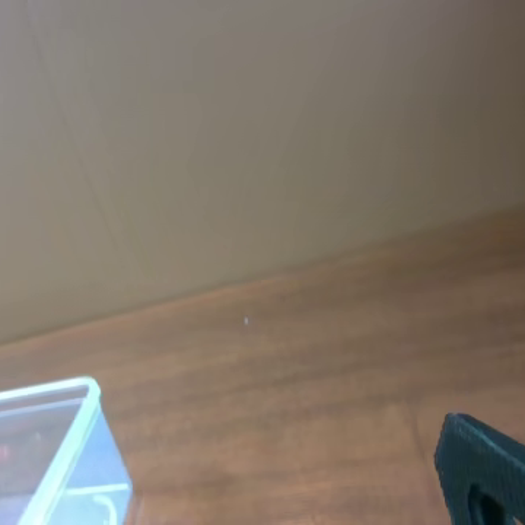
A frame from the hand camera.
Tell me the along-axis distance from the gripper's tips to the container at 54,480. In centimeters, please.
I'd say 11.0 centimeters.
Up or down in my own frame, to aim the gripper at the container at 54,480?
The gripper should go down.
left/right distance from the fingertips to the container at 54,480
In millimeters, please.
Something like 85 millimeters to the left.
